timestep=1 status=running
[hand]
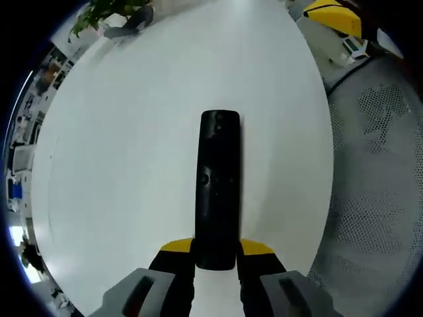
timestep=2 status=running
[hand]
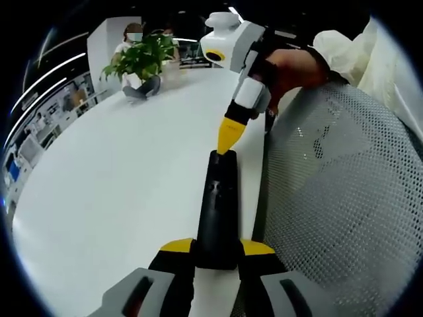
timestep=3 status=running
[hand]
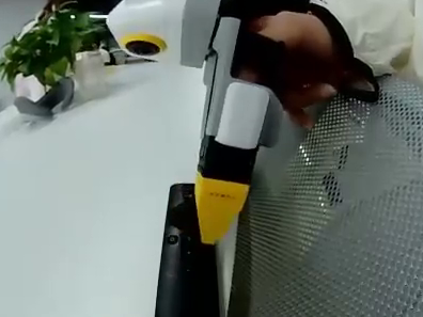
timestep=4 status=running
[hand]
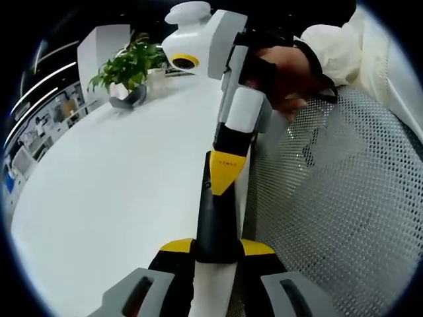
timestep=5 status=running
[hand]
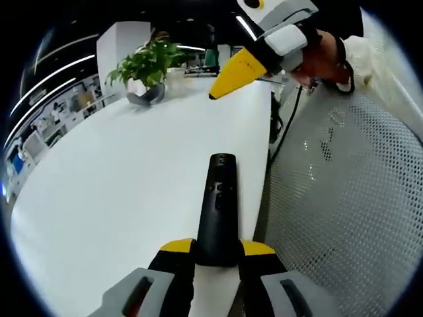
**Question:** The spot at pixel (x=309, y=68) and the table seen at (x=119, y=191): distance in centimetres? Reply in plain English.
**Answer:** Looks like 29.1 cm.

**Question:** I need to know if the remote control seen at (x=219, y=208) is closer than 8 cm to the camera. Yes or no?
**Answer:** no

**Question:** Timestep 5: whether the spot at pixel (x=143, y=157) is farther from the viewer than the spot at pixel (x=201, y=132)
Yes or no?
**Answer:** no

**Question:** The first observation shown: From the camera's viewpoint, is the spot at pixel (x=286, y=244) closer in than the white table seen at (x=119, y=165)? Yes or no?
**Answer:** yes

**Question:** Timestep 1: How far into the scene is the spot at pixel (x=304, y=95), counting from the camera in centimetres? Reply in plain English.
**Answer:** Approximately 14.2 cm.

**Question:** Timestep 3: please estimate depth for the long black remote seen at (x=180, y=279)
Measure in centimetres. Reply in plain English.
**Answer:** About 10.9 cm.

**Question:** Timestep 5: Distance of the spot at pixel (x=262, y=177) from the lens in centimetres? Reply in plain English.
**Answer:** It's about 18.5 cm away.

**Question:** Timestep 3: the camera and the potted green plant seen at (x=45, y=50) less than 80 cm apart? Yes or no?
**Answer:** yes

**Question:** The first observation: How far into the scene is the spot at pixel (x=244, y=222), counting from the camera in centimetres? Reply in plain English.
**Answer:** It's roughly 12.7 cm from the lens.

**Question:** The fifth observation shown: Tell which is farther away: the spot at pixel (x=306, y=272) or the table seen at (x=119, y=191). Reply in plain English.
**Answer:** I think the table seen at (x=119, y=191).

